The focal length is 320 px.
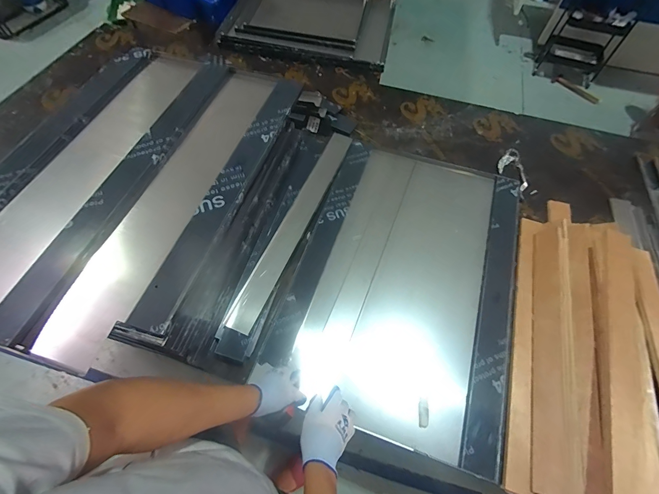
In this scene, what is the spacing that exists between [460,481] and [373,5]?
6.993 ft

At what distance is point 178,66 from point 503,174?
1.077 meters

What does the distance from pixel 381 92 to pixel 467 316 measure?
3.085 feet

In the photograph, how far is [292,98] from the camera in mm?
871

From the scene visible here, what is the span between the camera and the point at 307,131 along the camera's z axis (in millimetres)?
1141

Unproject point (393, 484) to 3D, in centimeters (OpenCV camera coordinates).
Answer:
(24.9, 91.8, 124.4)

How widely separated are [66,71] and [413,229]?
1.538 metres

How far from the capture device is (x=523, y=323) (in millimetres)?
800

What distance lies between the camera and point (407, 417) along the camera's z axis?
725 mm

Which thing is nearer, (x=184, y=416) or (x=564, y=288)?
(x=184, y=416)

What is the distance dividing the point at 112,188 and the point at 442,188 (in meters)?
0.907

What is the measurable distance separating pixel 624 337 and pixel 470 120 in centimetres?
83.9

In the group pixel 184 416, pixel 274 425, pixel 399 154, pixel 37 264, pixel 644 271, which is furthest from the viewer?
pixel 274 425

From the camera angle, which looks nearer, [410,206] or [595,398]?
[595,398]

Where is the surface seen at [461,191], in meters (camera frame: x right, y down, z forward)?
(0.424, -0.179, 1.029)

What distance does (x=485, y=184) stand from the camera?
1037mm

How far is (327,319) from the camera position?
2.702 feet

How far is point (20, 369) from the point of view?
152.8cm

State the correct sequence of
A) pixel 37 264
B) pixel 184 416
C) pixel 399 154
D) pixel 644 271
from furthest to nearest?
1. pixel 399 154
2. pixel 644 271
3. pixel 37 264
4. pixel 184 416

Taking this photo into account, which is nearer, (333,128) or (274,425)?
(333,128)

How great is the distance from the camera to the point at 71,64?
134.3cm

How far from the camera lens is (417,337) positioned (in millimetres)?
834

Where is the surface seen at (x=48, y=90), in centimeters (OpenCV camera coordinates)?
(-111.4, -62.3, 127.7)
